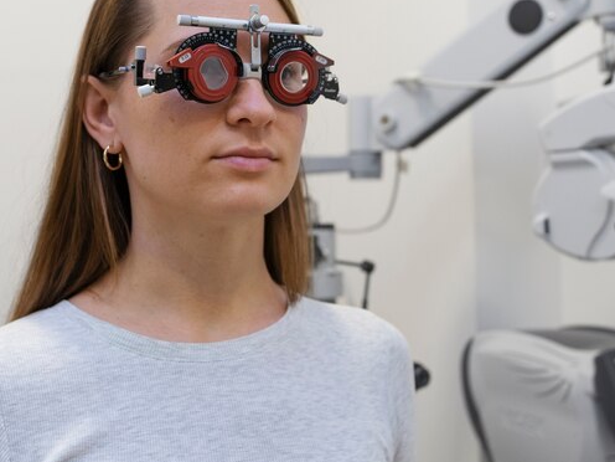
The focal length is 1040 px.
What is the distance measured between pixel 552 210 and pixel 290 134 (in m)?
0.98

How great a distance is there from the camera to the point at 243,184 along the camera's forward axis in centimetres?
82

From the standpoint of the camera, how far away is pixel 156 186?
33.1 inches

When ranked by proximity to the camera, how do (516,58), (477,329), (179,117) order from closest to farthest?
(179,117) < (516,58) < (477,329)

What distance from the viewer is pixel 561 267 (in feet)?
7.92

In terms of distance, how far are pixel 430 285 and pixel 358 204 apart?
459mm

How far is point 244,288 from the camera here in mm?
926

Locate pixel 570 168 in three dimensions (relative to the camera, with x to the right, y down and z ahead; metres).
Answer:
(0.44, -0.10, 1.71)

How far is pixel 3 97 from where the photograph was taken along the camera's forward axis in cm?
282

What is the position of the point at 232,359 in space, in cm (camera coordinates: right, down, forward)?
(-6, 11, 87)

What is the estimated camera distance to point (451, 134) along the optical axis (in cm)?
248

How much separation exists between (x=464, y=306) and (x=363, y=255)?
584 millimetres

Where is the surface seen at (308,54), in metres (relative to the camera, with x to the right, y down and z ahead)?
(0.00, -0.15, 0.85)

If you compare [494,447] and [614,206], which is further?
[494,447]

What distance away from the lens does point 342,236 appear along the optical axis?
3066 mm

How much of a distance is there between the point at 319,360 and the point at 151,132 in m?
0.25

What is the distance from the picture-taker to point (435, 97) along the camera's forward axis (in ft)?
6.76

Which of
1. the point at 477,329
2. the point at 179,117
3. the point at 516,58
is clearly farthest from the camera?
the point at 477,329

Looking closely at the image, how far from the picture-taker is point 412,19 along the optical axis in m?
2.65

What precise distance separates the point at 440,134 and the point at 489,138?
159 mm

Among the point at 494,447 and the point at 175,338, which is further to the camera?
the point at 494,447

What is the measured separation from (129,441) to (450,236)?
1739mm
